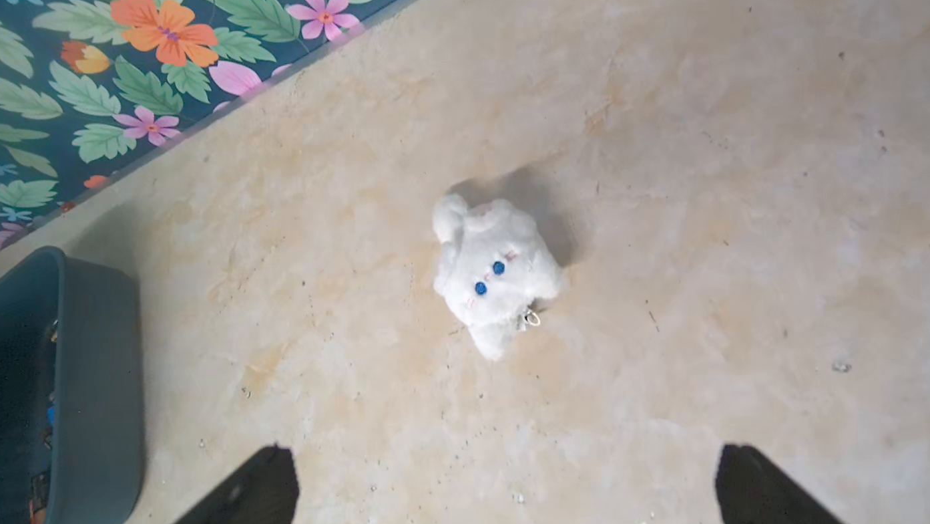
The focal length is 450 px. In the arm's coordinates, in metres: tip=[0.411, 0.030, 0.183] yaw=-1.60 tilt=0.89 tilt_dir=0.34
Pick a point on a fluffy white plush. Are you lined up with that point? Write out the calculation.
Fluffy white plush: at (491, 267)
Spot straight below the gripper: (623, 429)
Offset right in the picture ~ -0.059 m
Offset up in the picture ~ 0.078 m
Picture right, in the arm's axes = (cos(yaw), sin(yaw)) = (cos(-1.60), sin(-1.60)) = (-0.029, -1.000)
Picture up, in the arm's axes = (-sin(yaw), cos(yaw)) = (1.000, -0.029)
Move = offset right * picture right + offset up * picture up = -0.059 * (-0.029, -1.000) + 0.078 * (1.000, -0.029) = (0.080, 0.057) m
New position = tip + move = (0.411, 0.030) + (0.080, 0.057) = (0.491, 0.087) m
Length of the move = sqrt(0.080**2 + 0.057**2) = 0.098 m
Lined up (within 0.02 m)? 0.098 >= 0.02, so no
